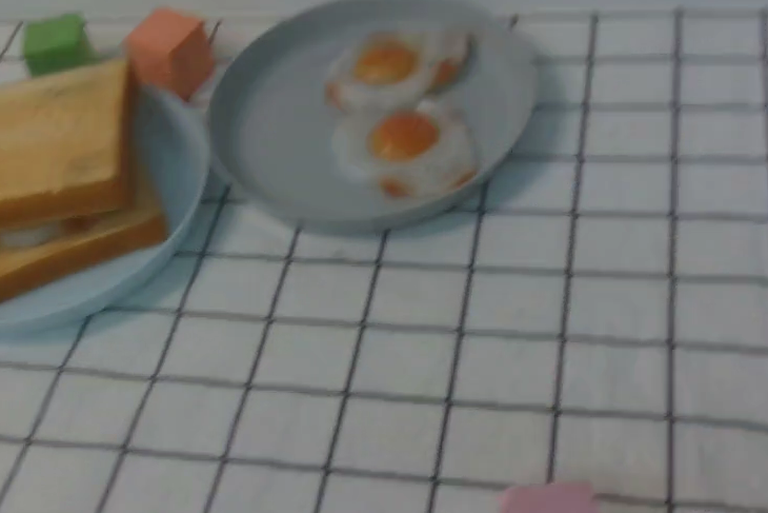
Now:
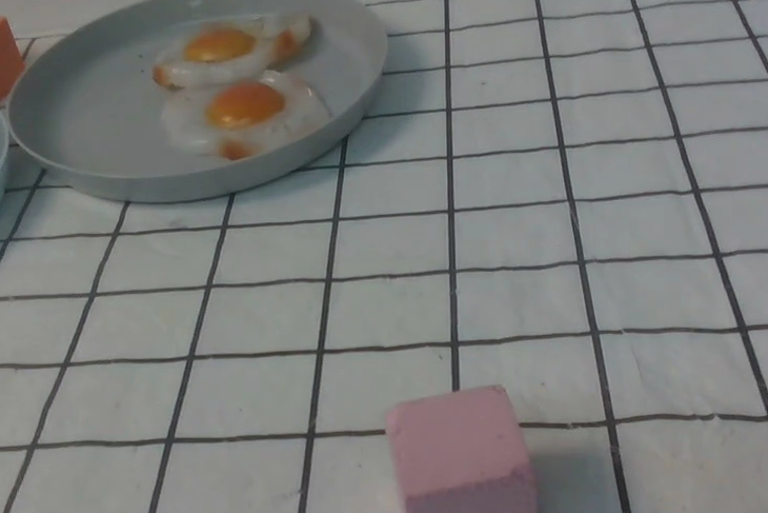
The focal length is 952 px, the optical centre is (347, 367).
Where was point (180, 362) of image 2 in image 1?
[337, 397]
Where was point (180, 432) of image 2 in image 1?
[335, 463]
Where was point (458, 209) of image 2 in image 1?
[574, 272]
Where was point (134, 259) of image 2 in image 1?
[303, 288]
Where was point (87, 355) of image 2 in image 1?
[265, 380]
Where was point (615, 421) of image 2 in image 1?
[674, 504]
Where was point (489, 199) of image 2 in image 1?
[603, 265]
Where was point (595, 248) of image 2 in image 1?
[685, 330]
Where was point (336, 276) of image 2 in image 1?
[466, 329]
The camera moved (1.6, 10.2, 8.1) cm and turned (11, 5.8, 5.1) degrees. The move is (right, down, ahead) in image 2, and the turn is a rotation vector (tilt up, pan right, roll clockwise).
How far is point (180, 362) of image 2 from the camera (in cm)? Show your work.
Match in image 1: (337, 397)
Lens distortion: small
Without the rotation = (337, 397) rotated by (-11, -5.8, -5.1) degrees = (250, 589)
Shift in y = 589 − 362 = 227 px
Pixels from centre = 589 − 367 = 222 px
Depth = (focal length × move down − pixels from centre × move ahead) / shift = (952 × 10.2 − 222 × 8.1) / 227 = (9710.4 − 1798.2) / 227 = 7912.2 / 227 = 34.9 cm
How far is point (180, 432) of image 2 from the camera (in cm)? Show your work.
Match in image 1: (335, 463)
Lens distortion: small
Without the rotation = (335, 463) rotated by (-11, -5.8, -5.1) degrees = (253, 660)
Shift in y = 660 − 432 = 228 px
Pixels from centre = 660 − 367 = 293 px
Depth = (focal length × move down − pixels from centre × move ahead) / shift = (952 × 10.2 − 293 × 8.1) / 228 = (9710.4 − 2373.3) / 228 = 7337.1 / 228 = 32.2 cm
